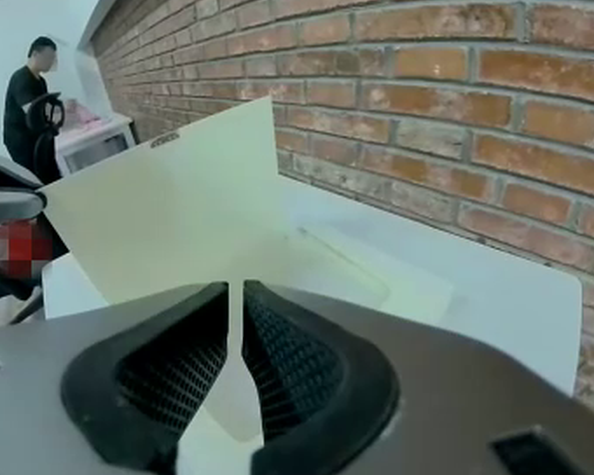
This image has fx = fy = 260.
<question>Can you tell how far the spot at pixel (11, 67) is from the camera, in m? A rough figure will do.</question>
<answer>1.11 m</answer>
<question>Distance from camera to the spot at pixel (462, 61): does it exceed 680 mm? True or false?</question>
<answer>false</answer>
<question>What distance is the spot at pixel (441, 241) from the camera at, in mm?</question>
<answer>464 mm</answer>
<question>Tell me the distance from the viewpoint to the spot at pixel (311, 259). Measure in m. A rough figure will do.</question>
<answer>0.47 m</answer>
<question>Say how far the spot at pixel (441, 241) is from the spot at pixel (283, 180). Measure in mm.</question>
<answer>386 mm</answer>
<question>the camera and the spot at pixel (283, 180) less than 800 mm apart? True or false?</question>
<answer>true</answer>
